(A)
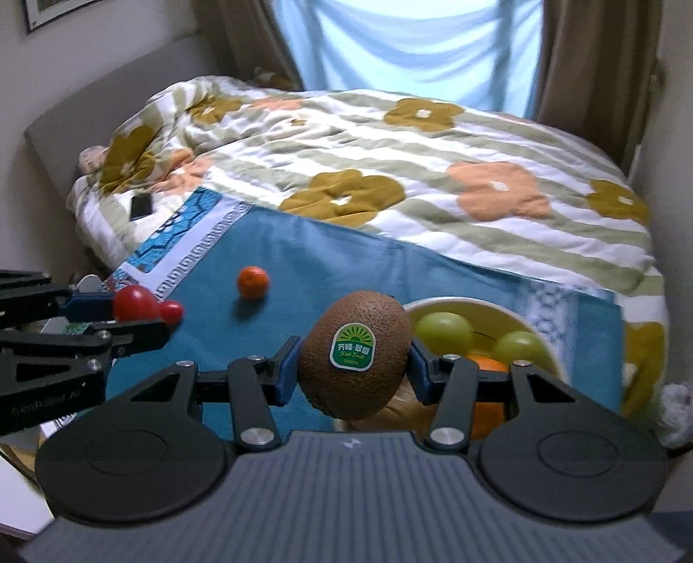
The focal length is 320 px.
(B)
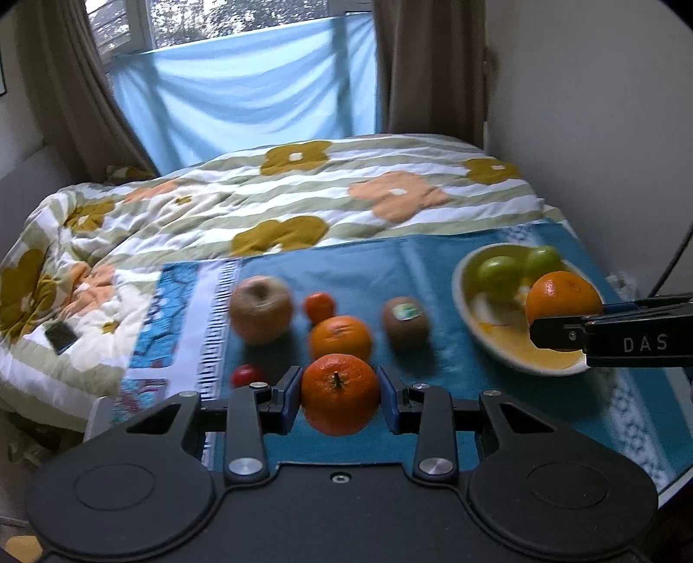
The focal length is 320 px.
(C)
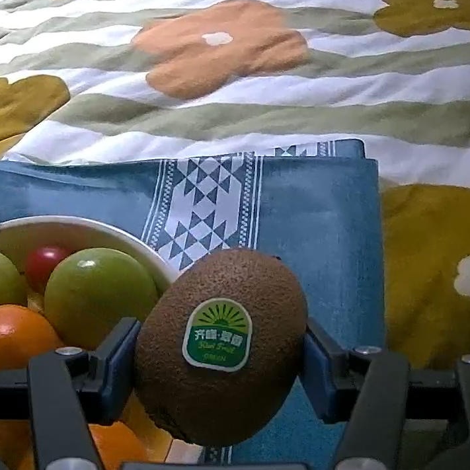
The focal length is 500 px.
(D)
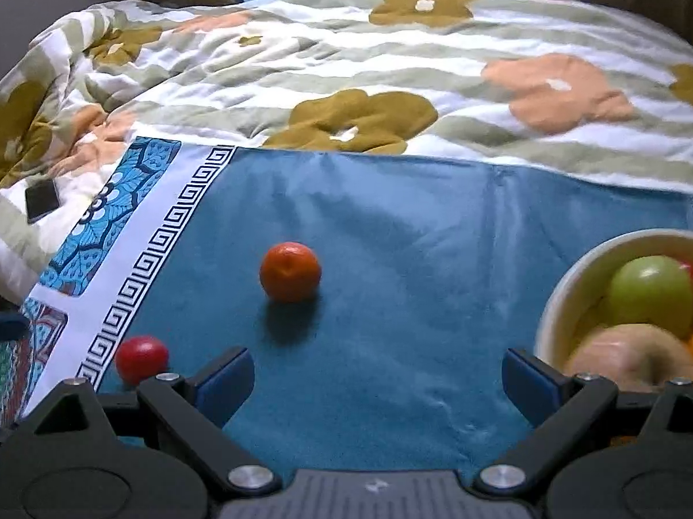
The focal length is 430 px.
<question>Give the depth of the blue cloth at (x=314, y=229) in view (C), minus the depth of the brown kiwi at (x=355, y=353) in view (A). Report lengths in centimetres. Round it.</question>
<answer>17</answer>
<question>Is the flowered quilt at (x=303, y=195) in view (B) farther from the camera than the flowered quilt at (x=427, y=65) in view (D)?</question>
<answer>yes</answer>
